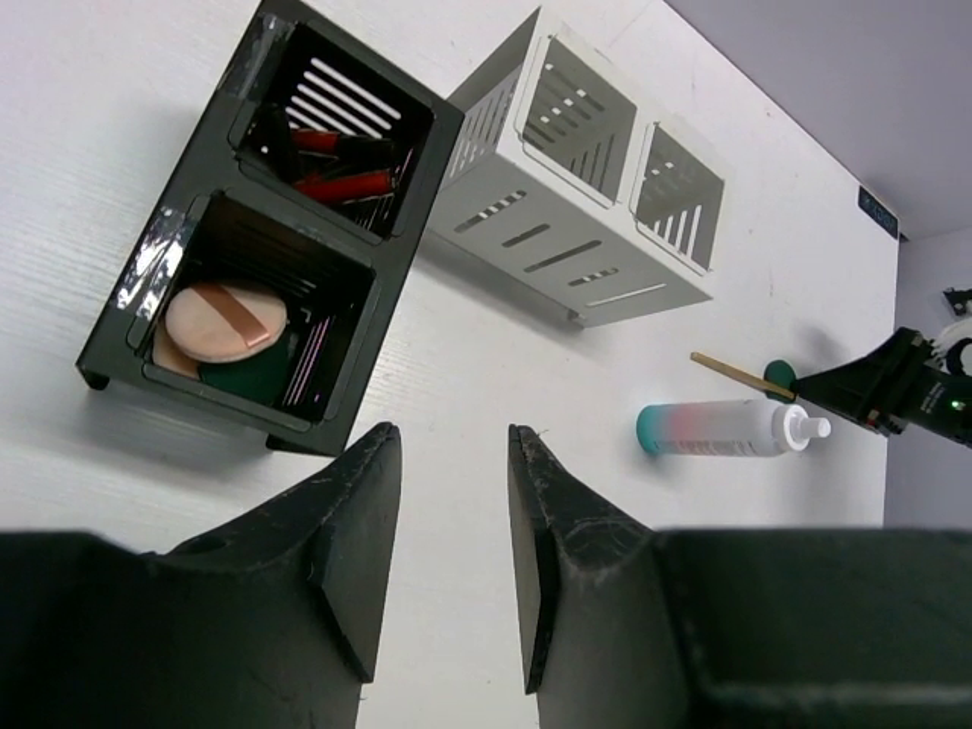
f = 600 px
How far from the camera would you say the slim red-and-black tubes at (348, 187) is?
Close to 0.293 metres.

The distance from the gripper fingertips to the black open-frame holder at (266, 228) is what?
0.163 metres.

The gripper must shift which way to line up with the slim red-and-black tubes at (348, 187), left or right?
Left for the slim red-and-black tubes at (348, 187).

